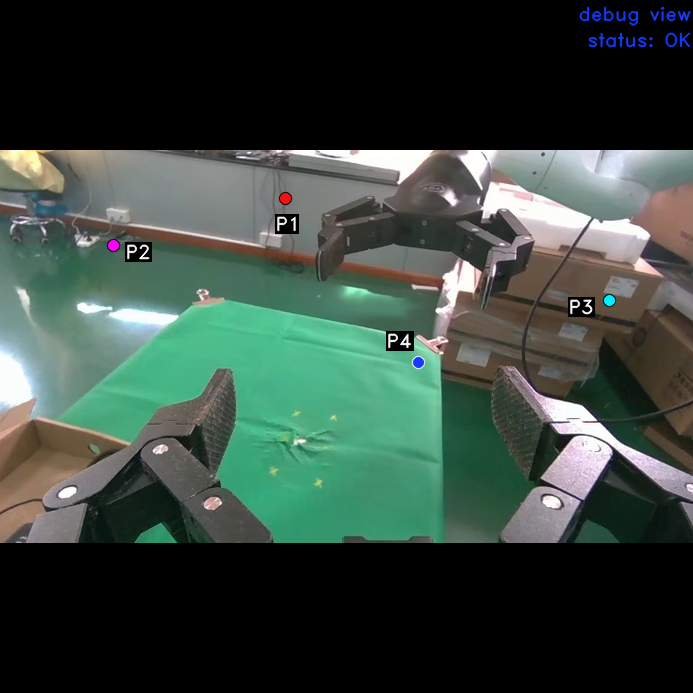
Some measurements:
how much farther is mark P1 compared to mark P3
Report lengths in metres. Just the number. 1.27
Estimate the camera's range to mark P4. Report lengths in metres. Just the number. 0.82
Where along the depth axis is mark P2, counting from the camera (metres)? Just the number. 3.25
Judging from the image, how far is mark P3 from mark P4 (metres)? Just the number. 1.20
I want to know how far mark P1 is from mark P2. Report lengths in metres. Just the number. 1.55
